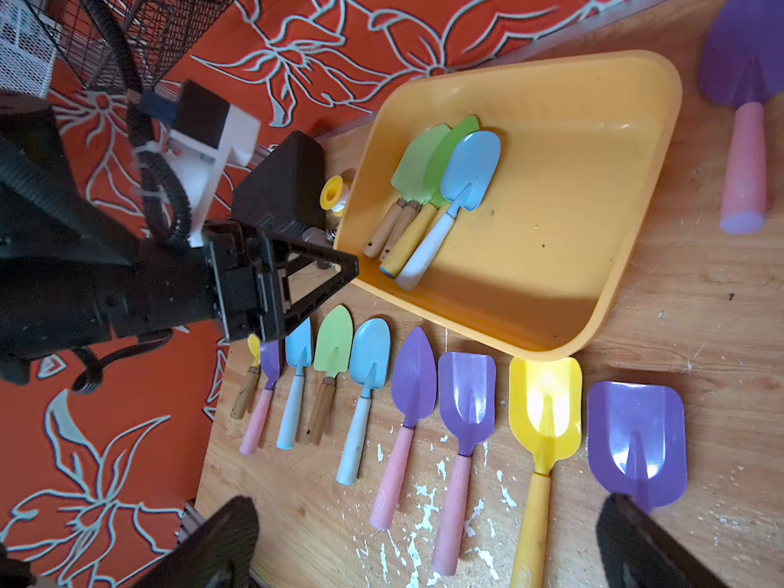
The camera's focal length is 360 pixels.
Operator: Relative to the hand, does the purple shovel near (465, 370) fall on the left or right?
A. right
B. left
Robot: A
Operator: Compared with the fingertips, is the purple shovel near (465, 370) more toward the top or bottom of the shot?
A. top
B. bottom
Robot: A
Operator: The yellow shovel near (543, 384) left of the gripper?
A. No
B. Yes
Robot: A
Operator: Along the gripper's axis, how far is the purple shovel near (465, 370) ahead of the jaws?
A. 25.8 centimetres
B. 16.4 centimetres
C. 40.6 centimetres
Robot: A
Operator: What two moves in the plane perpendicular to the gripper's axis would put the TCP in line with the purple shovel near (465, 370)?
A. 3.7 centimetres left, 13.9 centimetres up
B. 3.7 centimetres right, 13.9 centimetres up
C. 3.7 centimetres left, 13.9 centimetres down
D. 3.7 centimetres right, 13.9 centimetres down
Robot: D
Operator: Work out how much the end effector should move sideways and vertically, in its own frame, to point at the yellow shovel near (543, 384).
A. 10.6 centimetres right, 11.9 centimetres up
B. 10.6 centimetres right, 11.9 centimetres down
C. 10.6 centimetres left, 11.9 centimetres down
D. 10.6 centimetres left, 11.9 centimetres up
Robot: B
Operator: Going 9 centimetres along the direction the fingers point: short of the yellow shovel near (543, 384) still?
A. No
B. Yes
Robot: B
